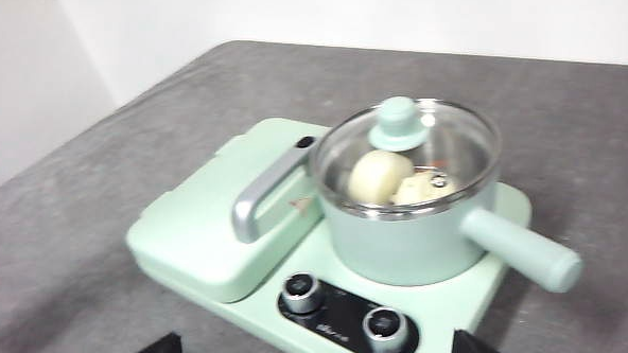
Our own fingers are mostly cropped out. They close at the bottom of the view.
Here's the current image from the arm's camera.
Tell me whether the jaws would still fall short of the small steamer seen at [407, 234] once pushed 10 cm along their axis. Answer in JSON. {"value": true}
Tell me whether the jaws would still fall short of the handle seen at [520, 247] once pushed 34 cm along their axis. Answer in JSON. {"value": false}
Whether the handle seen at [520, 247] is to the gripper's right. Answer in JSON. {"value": true}
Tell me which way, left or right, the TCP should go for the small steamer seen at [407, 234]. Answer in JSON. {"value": "right"}
